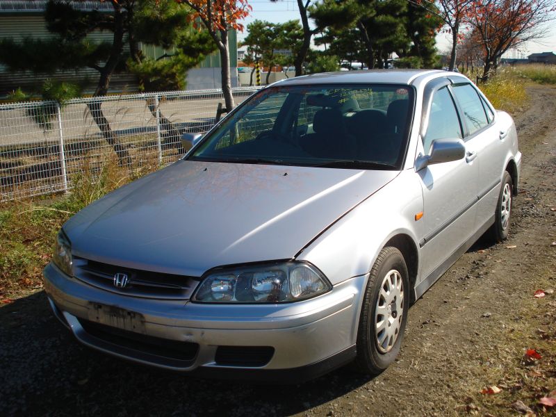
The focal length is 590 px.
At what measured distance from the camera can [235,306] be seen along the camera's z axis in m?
2.70

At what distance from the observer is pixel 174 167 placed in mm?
4262

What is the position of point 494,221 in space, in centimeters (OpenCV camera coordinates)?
(198, 12, 535)

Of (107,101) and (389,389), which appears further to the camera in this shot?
(107,101)

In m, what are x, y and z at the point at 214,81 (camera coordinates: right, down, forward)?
(-3.55, -7.08, 32.72)

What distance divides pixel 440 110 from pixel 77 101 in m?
5.06

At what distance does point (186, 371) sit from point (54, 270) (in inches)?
43.6

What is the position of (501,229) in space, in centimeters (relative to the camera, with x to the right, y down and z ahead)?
(210, 19, 551)

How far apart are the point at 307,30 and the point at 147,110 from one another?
6255 mm

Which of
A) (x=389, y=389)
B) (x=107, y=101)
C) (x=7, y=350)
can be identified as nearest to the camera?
(x=389, y=389)

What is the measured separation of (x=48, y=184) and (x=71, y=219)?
412cm

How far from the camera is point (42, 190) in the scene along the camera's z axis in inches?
286

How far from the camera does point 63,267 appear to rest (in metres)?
3.27

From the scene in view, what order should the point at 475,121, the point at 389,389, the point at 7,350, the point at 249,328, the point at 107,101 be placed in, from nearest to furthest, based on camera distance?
the point at 249,328
the point at 389,389
the point at 7,350
the point at 475,121
the point at 107,101

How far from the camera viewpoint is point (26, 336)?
155 inches

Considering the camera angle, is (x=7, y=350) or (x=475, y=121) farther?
(x=475, y=121)

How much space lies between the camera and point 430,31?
28266 mm

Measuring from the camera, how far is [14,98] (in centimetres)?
831

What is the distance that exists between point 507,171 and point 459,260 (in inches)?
42.1

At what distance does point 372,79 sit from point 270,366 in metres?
2.54

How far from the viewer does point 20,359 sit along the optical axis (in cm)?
361

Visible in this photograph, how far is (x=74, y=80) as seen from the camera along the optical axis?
9.76 meters

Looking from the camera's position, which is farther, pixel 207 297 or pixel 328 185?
pixel 328 185
